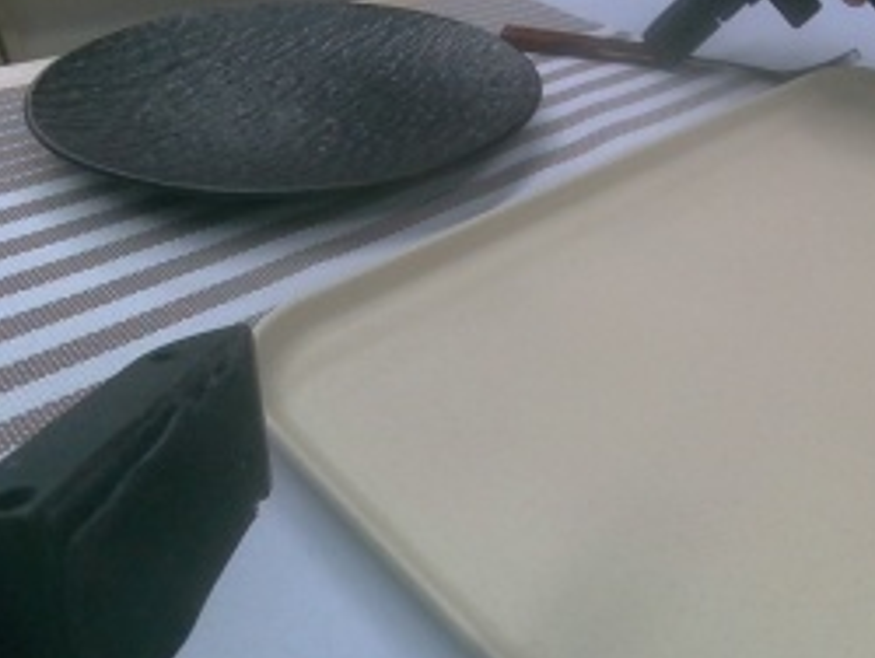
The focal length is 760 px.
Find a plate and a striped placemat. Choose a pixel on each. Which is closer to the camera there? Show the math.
Plate: at (274, 99), depth ≈ 34.8 cm
Striped placemat: at (8, 271), depth ≈ 24.5 cm
Compare the depths: 24.5 < 34.8
Answer: striped placemat
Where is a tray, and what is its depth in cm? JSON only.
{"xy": [631, 407], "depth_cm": 21.3}
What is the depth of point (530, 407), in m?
0.210
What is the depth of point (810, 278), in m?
0.271
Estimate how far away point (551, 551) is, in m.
0.175
